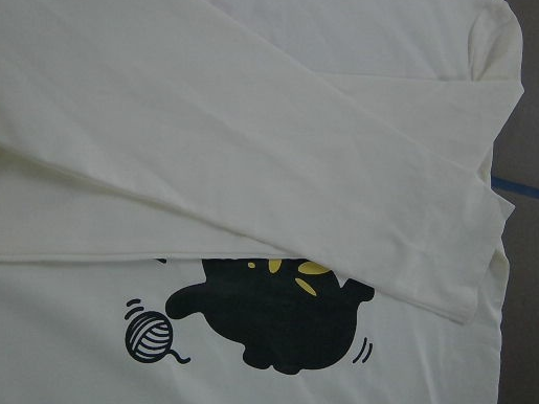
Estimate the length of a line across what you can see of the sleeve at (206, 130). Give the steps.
Actual size ≈ 13.9 cm
Endpoints: (177, 210), (245, 30)
Apparent size = √((245 − 177)² + (210 − 30)²) = 192 px
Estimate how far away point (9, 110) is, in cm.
27.7
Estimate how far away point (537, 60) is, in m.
0.504
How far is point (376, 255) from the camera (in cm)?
38.9
